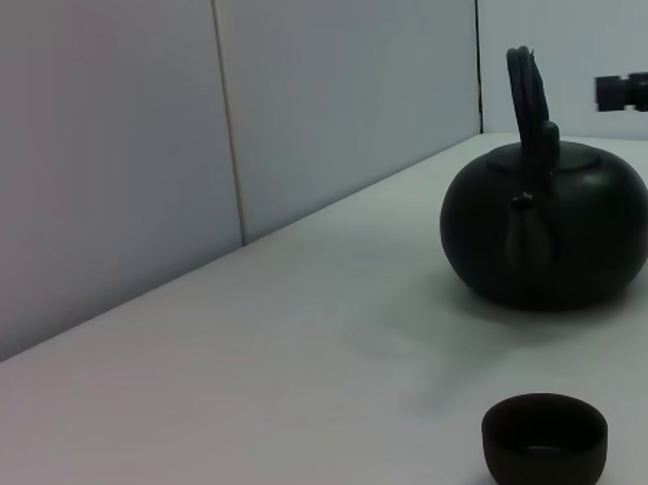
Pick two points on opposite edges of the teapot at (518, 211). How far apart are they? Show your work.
Actual size ≈ 11.5 cm
Edge pixels: (453, 268), (593, 147)
Size in pixels = sqrt((593 - 453)^2 + (268 - 147)^2) = 185 px
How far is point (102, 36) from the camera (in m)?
0.565
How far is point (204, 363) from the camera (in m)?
0.501
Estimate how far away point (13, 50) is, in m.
0.515
